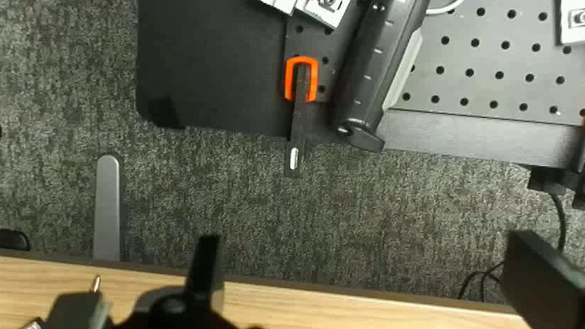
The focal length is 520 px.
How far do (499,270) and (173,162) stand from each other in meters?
0.812

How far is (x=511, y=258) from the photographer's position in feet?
0.519

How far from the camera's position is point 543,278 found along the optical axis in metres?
0.139

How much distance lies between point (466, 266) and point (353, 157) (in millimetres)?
377

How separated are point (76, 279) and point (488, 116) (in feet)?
1.508

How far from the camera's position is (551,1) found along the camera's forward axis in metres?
0.466

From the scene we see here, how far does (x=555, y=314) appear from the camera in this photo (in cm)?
13.4

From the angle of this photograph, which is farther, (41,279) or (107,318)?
(41,279)

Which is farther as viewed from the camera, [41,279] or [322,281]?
[322,281]

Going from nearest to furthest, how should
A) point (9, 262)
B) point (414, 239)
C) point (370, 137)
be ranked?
point (370, 137), point (9, 262), point (414, 239)

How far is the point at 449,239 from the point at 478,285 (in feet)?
0.436

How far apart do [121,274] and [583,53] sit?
0.501m

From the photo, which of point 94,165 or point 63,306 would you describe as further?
point 94,165

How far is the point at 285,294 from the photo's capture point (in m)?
0.547

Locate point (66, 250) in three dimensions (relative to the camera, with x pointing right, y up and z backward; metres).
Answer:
(-0.578, -0.219, -1.294)

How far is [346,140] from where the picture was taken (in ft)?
1.530

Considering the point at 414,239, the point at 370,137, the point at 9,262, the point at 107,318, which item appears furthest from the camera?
the point at 414,239

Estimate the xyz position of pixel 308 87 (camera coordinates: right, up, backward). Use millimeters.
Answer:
(14, 69, -474)

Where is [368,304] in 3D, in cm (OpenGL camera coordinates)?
(8.1, -14.9, -54.3)

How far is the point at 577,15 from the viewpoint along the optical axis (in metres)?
0.464

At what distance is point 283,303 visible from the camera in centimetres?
54.9

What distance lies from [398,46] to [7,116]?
115.4 cm

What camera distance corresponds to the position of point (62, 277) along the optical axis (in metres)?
0.562
